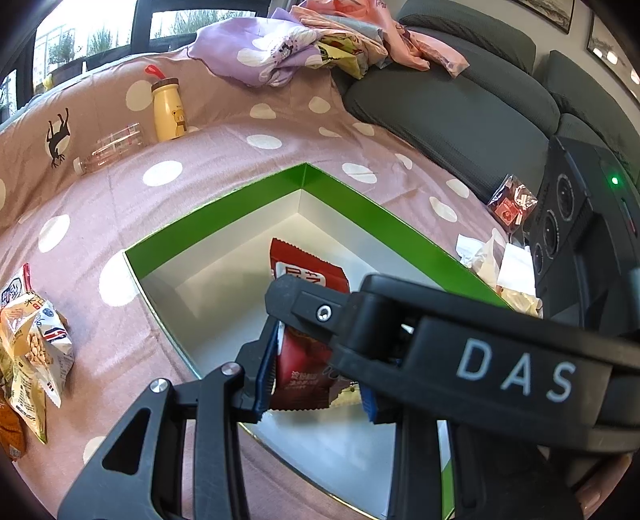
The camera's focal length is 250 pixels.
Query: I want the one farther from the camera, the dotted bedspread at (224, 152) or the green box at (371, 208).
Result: The dotted bedspread.
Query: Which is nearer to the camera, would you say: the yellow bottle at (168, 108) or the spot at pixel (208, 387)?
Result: The spot at pixel (208, 387).
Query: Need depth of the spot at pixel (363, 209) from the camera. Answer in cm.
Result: 23.1 cm.
